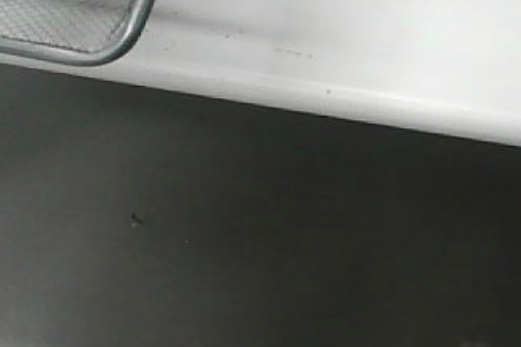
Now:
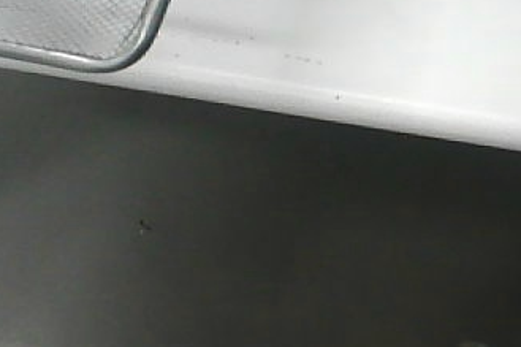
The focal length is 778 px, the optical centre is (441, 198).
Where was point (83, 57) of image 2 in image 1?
[69, 51]
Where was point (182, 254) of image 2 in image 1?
[175, 246]
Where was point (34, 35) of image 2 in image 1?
[21, 29]
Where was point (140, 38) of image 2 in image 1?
[127, 32]
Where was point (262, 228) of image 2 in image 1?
[255, 221]
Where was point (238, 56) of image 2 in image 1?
[228, 50]
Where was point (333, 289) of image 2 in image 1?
[326, 281]
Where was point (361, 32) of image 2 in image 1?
[353, 26]
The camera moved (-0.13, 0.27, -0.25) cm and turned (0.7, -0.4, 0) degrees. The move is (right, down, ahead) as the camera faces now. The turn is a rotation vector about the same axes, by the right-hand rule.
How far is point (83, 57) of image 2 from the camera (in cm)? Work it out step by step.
Same point in image 1: (69, 51)
Lens distortion: small
With the camera's turn undone = (69, 51) rotated by (-0.7, 0.4, 0) degrees = (76, 61)
Disparity in x = 76 - 83 = -7 px, too small to triangulate
Estimated depth ≈ 34.0 cm
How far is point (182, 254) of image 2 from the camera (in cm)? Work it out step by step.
Same point in image 1: (175, 246)
Lens distortion: small
With the camera's turn undone = (175, 246) rotated by (-0.7, 0.4, 0) degrees = (181, 255)
Disparity in x = 181 - 182 = -1 px, too small to triangulate
Estimated depth ≈ 115.9 cm
